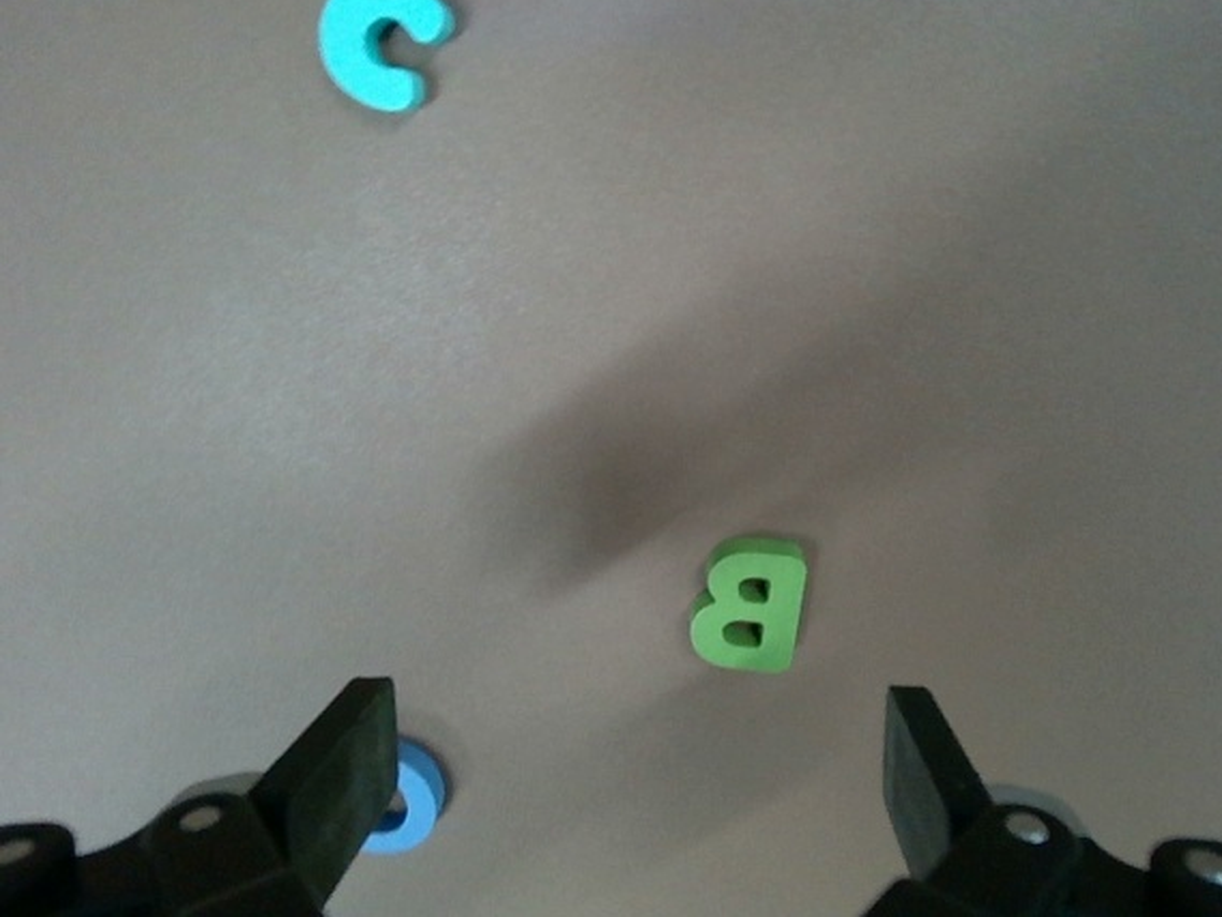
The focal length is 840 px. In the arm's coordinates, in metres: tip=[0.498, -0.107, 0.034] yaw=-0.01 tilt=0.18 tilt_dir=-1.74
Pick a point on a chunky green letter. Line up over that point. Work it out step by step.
Chunky green letter: at (746, 615)
Where the gripper would land: (656, 620)
Error right in the picture ≈ 0.022 m
Error up in the picture ≈ 0.005 m
Picture right, in the arm's axes = (cos(yaw), sin(yaw)) = (cos(-0.01), sin(-0.01)) = (1.000, -0.010)
Picture up, in the arm's axes = (-sin(yaw), cos(yaw)) = (0.010, 1.000)
Move = error right × picture right + error up × picture up = 0.022 × (1.000, -0.010) + 0.005 × (0.010, 1.000) = (0.022, 0.005) m
Target = tip + move = (0.498, -0.107) + (0.022, 0.005) = (0.520, -0.102) m
Length of the move = √(0.022² + 0.005²) = 0.023 m
Lined up already (within 0.02 m)? 0.023 ≥ 0.02, so no
